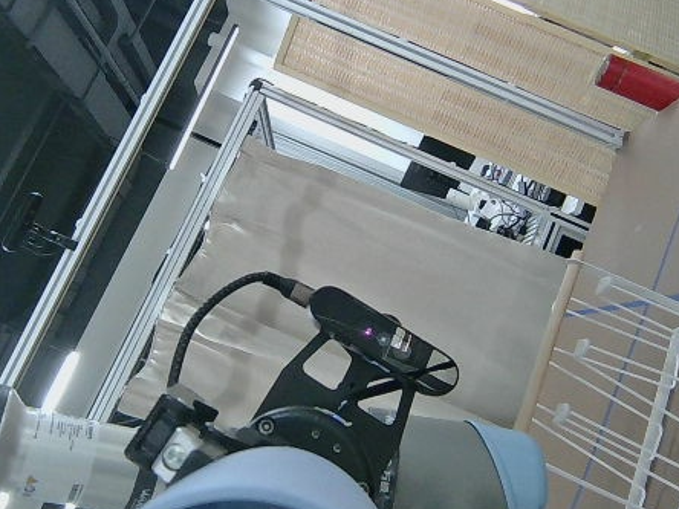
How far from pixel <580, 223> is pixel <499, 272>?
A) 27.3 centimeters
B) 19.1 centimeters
A
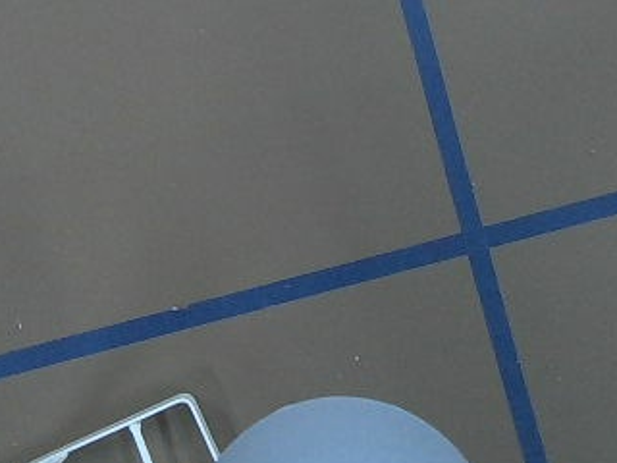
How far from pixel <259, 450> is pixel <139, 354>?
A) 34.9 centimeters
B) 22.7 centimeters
B
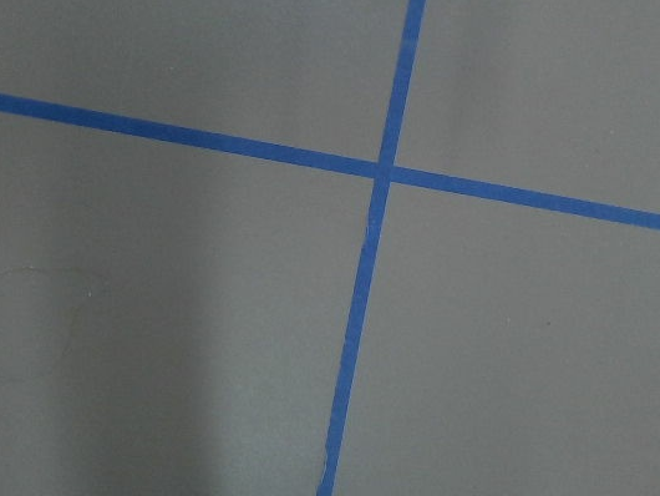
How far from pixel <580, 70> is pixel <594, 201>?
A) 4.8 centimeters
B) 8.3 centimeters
B
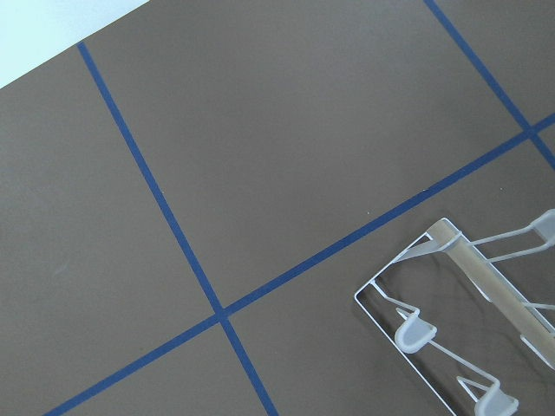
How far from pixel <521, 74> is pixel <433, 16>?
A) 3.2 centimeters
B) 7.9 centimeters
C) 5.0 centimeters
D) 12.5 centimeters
D
